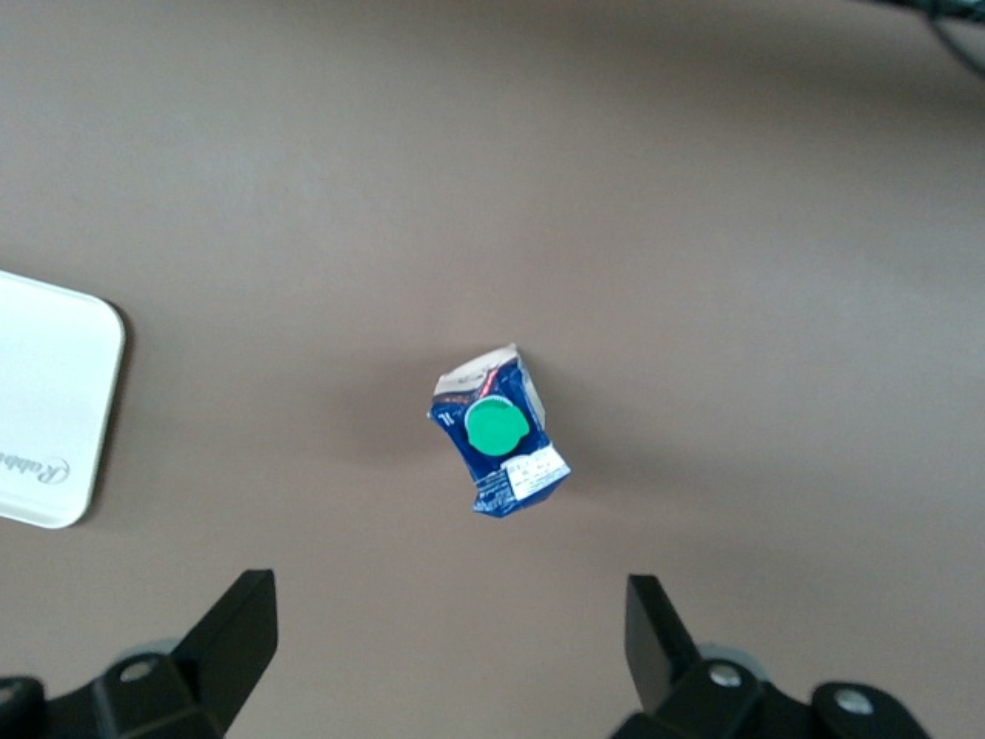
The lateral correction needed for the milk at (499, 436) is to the right.
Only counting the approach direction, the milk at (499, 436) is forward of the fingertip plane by 18 cm.
